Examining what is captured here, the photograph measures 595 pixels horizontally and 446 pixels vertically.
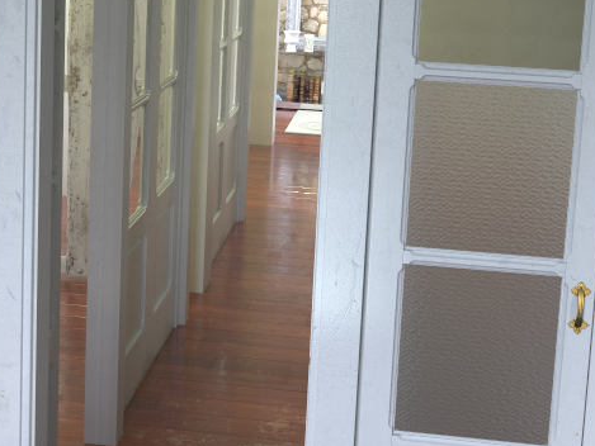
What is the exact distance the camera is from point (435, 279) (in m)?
2.64

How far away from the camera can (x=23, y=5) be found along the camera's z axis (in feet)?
8.35

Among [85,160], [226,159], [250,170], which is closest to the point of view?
[85,160]

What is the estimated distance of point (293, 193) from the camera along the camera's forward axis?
25.3 feet

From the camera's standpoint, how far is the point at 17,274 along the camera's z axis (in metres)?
2.73

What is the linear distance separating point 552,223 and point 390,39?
56 cm

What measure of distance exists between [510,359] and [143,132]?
2156 millimetres

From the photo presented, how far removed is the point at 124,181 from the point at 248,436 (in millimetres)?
1080

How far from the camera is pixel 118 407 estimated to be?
4154mm

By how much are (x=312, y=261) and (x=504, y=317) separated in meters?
3.69

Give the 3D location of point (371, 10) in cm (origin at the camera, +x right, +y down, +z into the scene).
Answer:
(16, -47, 246)

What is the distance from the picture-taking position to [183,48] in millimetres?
4919

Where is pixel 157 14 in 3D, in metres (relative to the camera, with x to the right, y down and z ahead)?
(-0.55, -0.82, 4.37)

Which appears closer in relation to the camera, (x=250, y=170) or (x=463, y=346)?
(x=463, y=346)

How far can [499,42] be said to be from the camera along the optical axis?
2479mm

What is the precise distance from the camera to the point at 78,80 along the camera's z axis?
5540mm

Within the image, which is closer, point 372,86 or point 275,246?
point 372,86

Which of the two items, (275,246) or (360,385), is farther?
(275,246)

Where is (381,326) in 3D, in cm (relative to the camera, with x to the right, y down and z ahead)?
(19, 24, 267)

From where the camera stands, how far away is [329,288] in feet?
8.69

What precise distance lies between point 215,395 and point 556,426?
214 cm

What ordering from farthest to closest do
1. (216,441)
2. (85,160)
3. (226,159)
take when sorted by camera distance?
1. (226,159)
2. (85,160)
3. (216,441)

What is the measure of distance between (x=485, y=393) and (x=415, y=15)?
0.90 m
